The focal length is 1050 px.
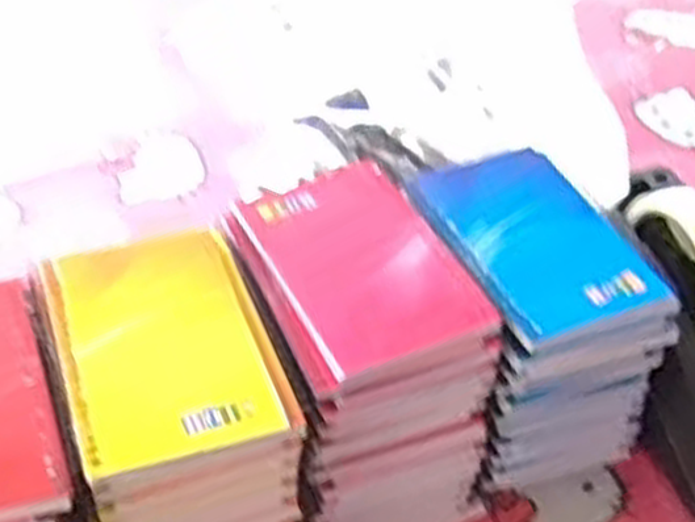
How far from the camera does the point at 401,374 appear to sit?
0.464 m

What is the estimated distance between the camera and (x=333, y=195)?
53.9 centimetres

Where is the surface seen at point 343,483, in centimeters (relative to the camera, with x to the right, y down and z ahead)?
(-0.2, 10.7, 49.9)

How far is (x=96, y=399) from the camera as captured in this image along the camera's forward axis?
429mm

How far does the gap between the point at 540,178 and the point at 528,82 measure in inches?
3.61

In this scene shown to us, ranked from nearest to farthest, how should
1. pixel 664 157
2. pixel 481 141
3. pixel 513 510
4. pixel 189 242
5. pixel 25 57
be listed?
pixel 189 242 → pixel 513 510 → pixel 481 141 → pixel 664 157 → pixel 25 57

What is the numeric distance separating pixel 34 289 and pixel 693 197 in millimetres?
345

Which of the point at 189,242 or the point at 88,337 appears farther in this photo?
the point at 189,242

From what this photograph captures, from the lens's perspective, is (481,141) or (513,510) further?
(481,141)

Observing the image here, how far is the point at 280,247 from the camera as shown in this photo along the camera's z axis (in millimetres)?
511

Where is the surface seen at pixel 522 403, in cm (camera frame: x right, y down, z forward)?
(8.6, 7.0, 51.3)

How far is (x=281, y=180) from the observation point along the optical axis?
0.756 metres

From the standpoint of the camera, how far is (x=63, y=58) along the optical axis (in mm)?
918

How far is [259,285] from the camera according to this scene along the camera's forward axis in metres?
0.496

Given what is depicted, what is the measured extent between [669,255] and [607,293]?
10.8cm

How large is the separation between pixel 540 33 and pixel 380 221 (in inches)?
8.13

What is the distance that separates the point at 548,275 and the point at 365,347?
10.5cm

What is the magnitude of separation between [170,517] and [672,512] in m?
0.285

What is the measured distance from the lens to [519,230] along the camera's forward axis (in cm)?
52.9

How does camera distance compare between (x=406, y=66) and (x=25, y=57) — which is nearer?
(x=406, y=66)

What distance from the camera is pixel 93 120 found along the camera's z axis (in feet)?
2.721

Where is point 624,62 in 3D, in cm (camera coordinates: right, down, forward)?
(23.7, -16.8, 91.3)

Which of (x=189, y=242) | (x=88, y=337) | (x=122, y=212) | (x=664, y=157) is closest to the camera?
(x=88, y=337)
